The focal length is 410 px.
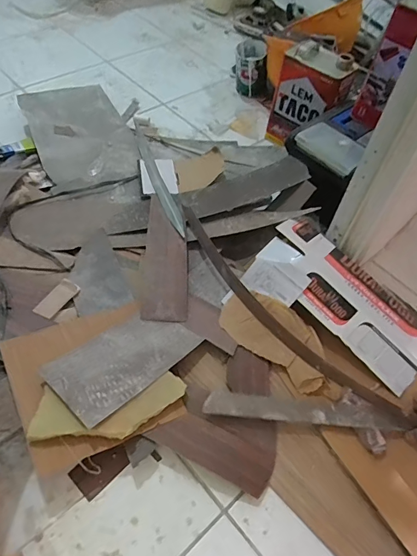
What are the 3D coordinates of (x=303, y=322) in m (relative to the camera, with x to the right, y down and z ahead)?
(0.175, 0.082, 0.748)

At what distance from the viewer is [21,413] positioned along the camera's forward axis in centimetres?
59.7

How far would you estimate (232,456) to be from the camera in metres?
0.643

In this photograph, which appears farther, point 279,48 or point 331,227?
point 279,48

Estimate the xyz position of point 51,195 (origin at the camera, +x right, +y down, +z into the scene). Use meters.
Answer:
(-0.370, -0.195, 0.960)

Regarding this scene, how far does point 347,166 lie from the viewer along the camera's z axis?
2.871ft

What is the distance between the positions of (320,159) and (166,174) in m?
0.381

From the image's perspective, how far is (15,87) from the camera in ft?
4.103

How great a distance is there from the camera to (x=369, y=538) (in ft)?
1.977

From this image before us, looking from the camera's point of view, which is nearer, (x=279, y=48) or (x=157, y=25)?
(x=279, y=48)

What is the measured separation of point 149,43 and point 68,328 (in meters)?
1.279

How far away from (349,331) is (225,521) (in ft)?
1.233

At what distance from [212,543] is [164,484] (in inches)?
4.16

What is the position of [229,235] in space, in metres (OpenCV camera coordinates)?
(0.045, -0.092, 0.875)

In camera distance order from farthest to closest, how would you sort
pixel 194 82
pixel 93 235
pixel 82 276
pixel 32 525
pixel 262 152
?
pixel 194 82 → pixel 262 152 → pixel 93 235 → pixel 82 276 → pixel 32 525

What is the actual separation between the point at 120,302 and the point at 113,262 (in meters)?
0.100

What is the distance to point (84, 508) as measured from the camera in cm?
60.0

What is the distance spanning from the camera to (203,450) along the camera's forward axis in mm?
635

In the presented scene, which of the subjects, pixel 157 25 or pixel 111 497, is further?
pixel 157 25

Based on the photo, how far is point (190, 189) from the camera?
1.009 m

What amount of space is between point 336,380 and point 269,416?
0.430ft

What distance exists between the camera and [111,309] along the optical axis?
2.529 feet

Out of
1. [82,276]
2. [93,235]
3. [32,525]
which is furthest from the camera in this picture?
[93,235]
